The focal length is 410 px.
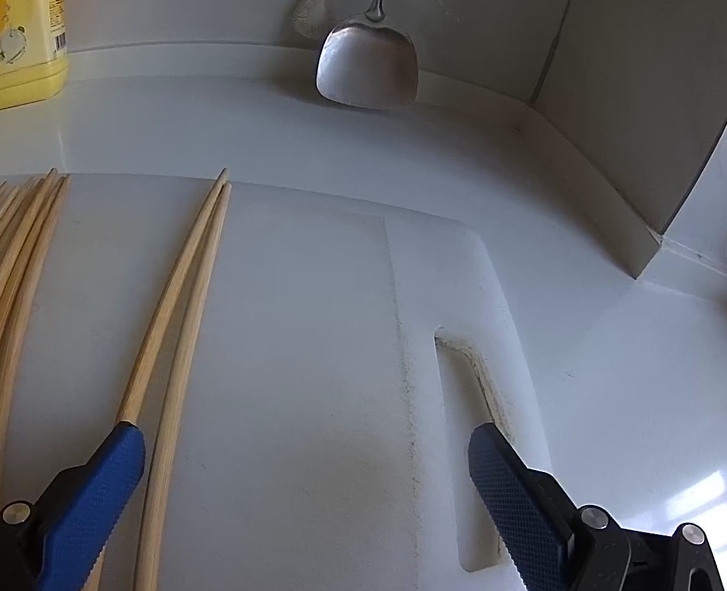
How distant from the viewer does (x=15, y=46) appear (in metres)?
0.24

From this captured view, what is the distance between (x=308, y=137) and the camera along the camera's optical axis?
295 millimetres

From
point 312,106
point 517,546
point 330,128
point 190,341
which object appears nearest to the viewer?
point 517,546

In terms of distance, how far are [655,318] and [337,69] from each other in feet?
1.12

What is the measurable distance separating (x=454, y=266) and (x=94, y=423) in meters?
0.18

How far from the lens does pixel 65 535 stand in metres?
0.05

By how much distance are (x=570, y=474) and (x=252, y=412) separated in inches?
5.32

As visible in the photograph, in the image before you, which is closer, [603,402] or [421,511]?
[421,511]

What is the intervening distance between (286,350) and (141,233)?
0.310 feet

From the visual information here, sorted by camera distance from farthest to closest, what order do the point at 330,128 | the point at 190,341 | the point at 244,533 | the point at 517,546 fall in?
1. the point at 330,128
2. the point at 190,341
3. the point at 244,533
4. the point at 517,546

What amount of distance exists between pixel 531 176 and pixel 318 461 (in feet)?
1.14

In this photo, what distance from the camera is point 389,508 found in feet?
0.38

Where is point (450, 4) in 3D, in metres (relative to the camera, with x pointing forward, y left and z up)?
(0.362, -0.108, 0.323)

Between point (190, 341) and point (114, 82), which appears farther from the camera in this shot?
point (114, 82)

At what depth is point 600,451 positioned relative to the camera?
0.16 metres

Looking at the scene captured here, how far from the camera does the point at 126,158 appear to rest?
0.23m

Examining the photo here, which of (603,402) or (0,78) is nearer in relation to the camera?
(603,402)

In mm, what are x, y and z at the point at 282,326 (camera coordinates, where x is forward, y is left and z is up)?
(153, 31, -12)

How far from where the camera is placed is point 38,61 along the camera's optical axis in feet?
0.86

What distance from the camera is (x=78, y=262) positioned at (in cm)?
14.9

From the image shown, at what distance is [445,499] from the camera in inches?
4.77

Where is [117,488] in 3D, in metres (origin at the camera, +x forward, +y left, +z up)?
(0.080, 0.061, -0.048)

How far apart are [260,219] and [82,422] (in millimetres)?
127
